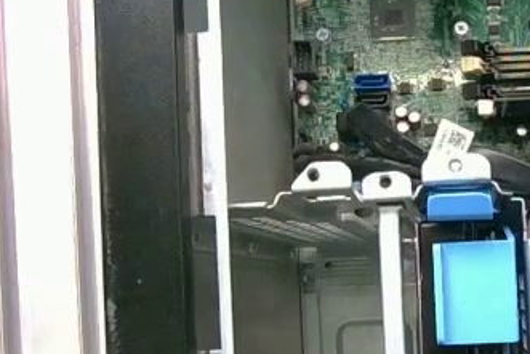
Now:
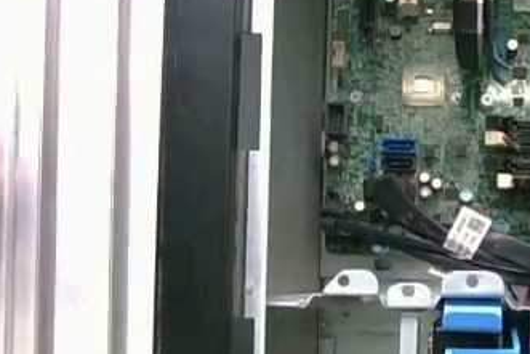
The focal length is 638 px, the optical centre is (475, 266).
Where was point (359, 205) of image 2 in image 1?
[334, 146]
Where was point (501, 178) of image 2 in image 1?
[482, 105]
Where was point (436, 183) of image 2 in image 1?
[413, 117]
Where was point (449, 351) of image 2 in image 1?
[436, 246]
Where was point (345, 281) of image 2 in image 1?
[314, 174]
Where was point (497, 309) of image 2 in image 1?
[486, 195]
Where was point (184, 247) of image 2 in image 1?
[131, 138]
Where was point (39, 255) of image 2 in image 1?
out of view
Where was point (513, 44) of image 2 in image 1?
out of view
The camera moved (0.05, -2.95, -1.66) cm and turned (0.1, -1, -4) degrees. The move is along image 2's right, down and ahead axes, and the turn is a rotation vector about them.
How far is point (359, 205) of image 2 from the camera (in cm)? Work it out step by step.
In image 1: (334, 146)
Lens distortion: small
With the camera's turn undone = (334, 146) rotated by (-0.1, 1, 4) degrees = (354, 138)
Disparity in y = 138 - 205 = -67 px
Pixels from centre = 138 - 266 = -128 px
Depth = (focal length * move down - pixels from centre * move ahead) / disparity = (638 * (-2.95) - (-128) * (-1.66)) / (-67) = (-1882.1 - 212.48) / (-67) = -2094.58 / (-67) = 31.3 cm
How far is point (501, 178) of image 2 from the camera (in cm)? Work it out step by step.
In image 1: (482, 105)
Lens distortion: small
With the camera's turn undone = (482, 105) rotated by (-0.1, 1, 4) degrees = (504, 107)
Disparity in y = 107 - 178 = -71 px
Pixels from centre = 107 - 266 = -159 px
Depth = (focal length * move down - pixels from centre * move ahead) / disparity = (638 * (-2.95) - (-159) * (-1.66)) / (-71) = (-1882.1 - 263.94) / (-71) = -2146.04 / (-71) = 30.2 cm
